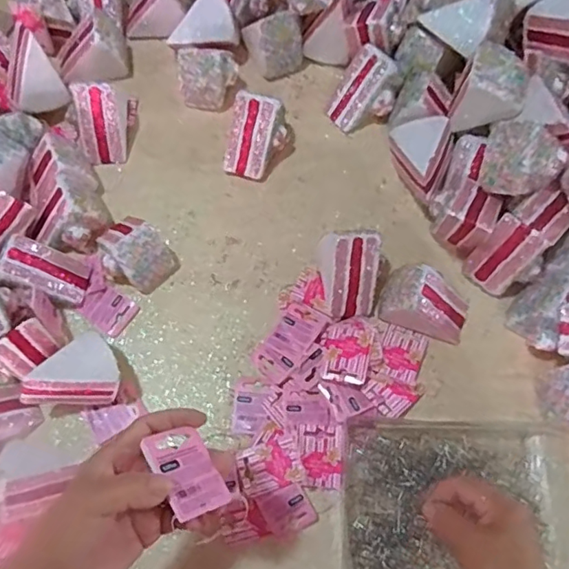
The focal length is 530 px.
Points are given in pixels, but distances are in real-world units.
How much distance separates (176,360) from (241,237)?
164mm

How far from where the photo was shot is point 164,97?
28.56 inches

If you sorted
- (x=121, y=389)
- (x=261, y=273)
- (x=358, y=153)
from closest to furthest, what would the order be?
(x=121, y=389) < (x=261, y=273) < (x=358, y=153)

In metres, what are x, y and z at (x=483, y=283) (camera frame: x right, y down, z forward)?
(0.219, 0.002, 0.604)

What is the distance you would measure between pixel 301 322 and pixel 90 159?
333mm

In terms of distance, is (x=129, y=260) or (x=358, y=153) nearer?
(x=129, y=260)

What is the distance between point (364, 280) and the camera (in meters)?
0.57

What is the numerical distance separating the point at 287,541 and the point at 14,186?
48.7 centimetres

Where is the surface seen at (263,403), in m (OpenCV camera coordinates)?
(-0.022, 0.126, 0.547)

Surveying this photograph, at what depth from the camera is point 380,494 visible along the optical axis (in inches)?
20.15

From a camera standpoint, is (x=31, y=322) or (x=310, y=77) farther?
(x=310, y=77)

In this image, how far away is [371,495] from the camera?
0.51m

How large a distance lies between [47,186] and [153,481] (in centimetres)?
42.2

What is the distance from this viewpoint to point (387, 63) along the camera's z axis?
65.6cm

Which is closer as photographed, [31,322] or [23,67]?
[31,322]

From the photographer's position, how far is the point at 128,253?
55.9 centimetres

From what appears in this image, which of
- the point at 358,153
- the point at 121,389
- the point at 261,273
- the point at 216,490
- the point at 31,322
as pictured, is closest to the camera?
the point at 216,490

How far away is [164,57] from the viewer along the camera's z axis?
75.4cm

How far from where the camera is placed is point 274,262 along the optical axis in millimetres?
617

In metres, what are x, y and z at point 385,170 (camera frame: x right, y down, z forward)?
(0.123, -0.137, 0.678)

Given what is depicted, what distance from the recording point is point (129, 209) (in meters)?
0.65

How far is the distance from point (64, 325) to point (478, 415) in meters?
0.46

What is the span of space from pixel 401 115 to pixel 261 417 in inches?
15.47
